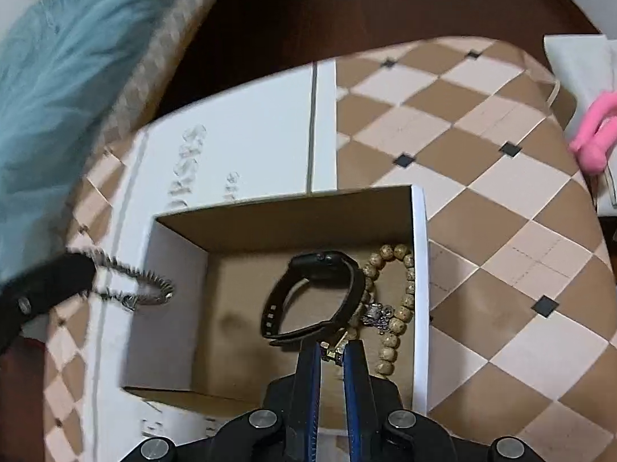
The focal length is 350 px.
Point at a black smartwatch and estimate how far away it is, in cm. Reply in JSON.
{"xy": [322, 267], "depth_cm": 21.1}
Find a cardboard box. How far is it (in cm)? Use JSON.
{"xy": [198, 355], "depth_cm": 24.8}
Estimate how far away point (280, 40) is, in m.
1.095
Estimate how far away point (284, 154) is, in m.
0.290
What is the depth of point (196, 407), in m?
0.182
